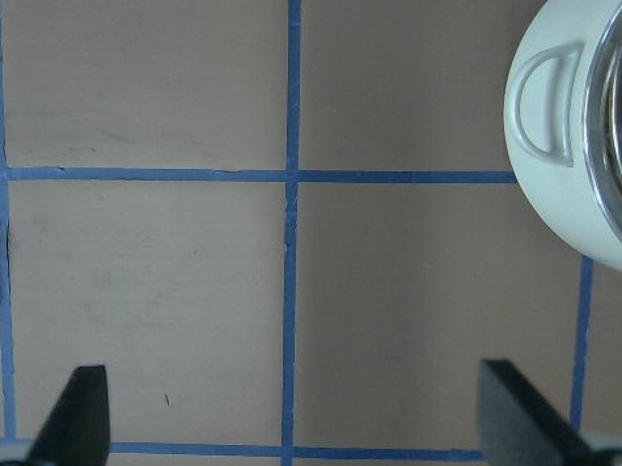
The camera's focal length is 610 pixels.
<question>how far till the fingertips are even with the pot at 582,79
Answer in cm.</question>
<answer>19.5 centimeters</answer>
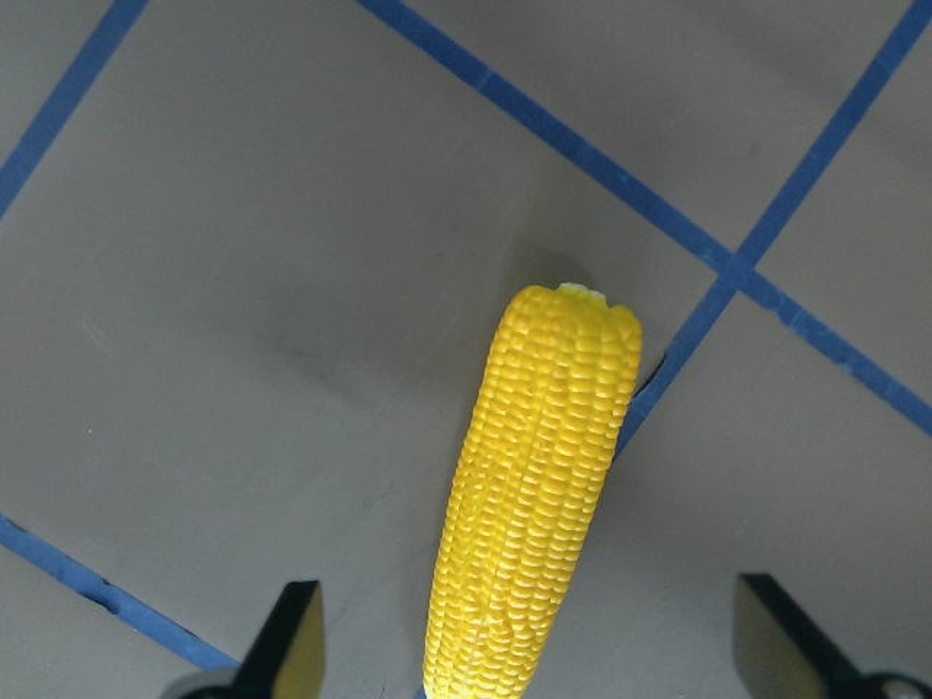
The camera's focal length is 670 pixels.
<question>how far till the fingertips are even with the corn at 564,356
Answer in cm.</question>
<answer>5.7 centimeters</answer>
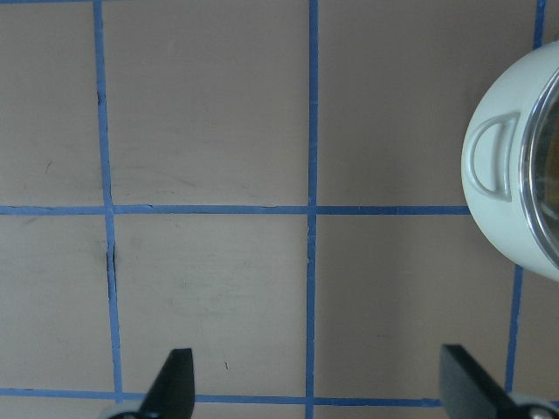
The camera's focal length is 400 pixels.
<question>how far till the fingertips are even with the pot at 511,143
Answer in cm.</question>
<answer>17.8 centimeters</answer>
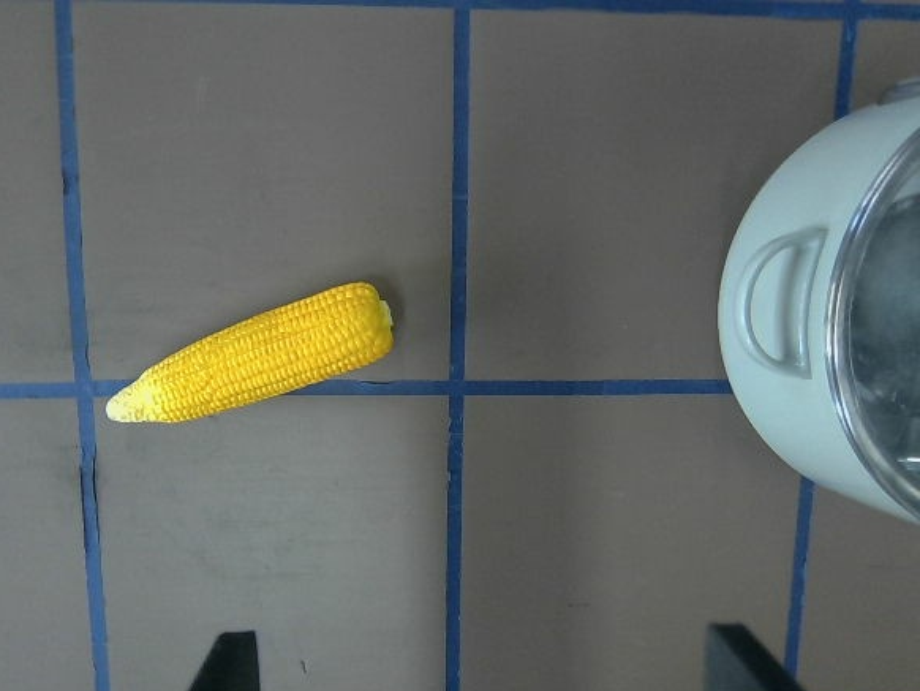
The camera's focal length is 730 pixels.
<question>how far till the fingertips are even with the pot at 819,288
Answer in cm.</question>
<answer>19.3 centimeters</answer>
